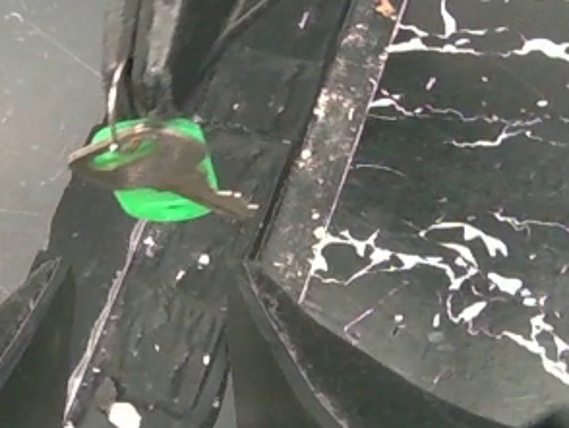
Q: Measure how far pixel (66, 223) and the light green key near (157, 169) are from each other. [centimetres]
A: About 30 centimeters
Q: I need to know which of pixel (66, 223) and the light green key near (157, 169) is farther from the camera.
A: Pixel (66, 223)
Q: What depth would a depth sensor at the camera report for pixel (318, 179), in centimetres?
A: About 41 centimeters
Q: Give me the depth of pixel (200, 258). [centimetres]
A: About 41 centimeters
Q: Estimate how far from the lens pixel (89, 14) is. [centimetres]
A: About 47 centimeters
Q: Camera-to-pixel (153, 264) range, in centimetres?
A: About 41 centimeters
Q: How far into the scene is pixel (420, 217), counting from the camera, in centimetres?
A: About 39 centimeters
